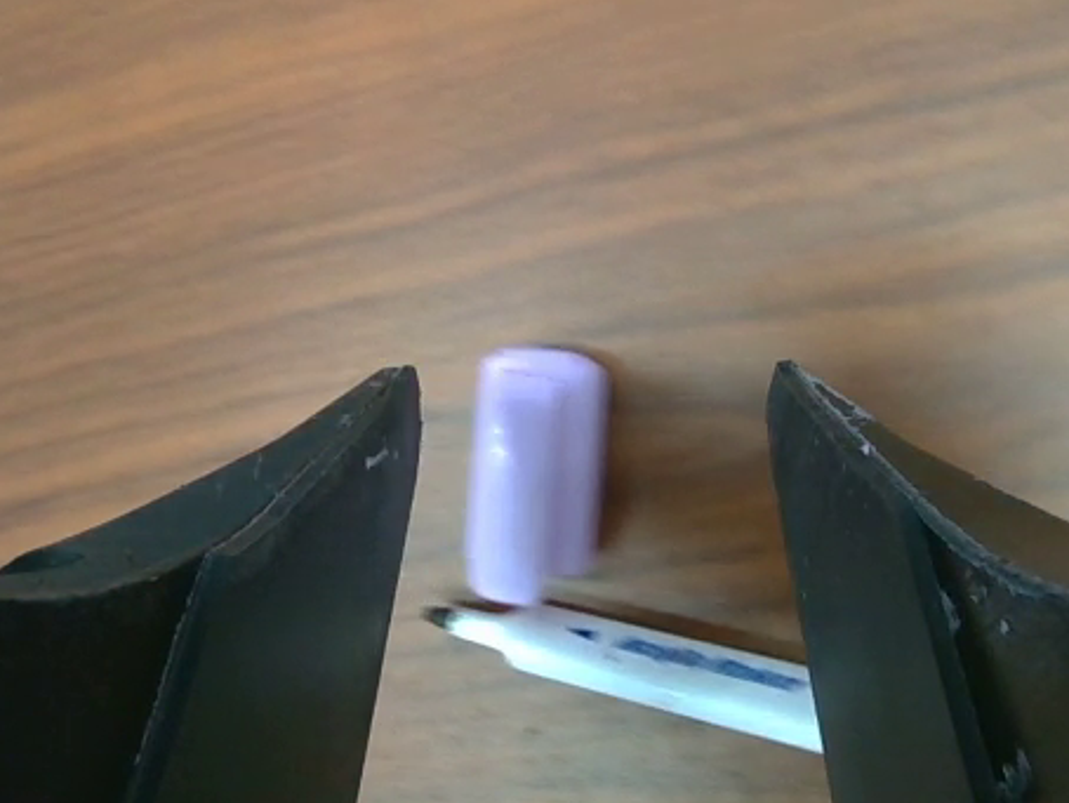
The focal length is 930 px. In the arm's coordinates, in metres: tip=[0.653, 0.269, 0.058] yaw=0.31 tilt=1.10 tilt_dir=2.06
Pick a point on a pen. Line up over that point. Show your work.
Pen: at (749, 693)
Going straight down, the gripper lands at: (639, 400)
Error right in the image: about 0.020 m
Error up in the image: about -0.050 m
Image right, in the arm's axes = (cos(yaw), sin(yaw)) = (cos(0.31), sin(0.31)) = (0.952, 0.305)
Image up, in the arm's axes = (-sin(yaw), cos(yaw)) = (-0.305, 0.952)
Move = error right * image right + error up * image up = 0.020 * (0.952, 0.305) + (-0.050) * (-0.305, 0.952) = (0.034, -0.042) m
Target = tip + move = (0.653, 0.269) + (0.034, -0.042) = (0.687, 0.227) m
Distance to move = sqrt(0.034^2 + (-0.042)^2) = 0.054 m
Lined up before the move (within 0.02 m)? 0.054 >= 0.02, so no
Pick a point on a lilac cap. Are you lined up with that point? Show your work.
Lilac cap: at (540, 399)
Going straight down, the gripper lands at: (639, 400)
Error right in the image: about -0.014 m
Error up in the image: about -0.001 m
Image right, in the arm's axes = (cos(yaw), sin(yaw)) = (cos(0.31), sin(0.31)) = (0.952, 0.305)
Image up, in the arm's axes = (-sin(yaw), cos(yaw)) = (-0.305, 0.952)
Move = error right * image right + error up * image up = -0.014 * (0.952, 0.305) + (-0.001) * (-0.305, 0.952) = (-0.013, -0.005) m
Target = tip + move = (0.653, 0.269) + (-0.013, -0.005) = (0.640, 0.264) m
Distance to move = sqrt((-0.013)^2 + (-0.005)^2) = 0.014 m
Lined up (within 0.02 m)? 0.014 < 0.02, so yes
